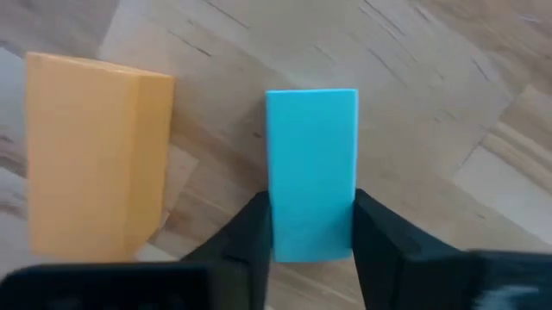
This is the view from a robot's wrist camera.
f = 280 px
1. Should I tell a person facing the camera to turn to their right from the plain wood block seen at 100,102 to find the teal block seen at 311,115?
No
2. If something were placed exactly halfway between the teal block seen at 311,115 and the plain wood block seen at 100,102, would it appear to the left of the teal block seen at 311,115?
Yes
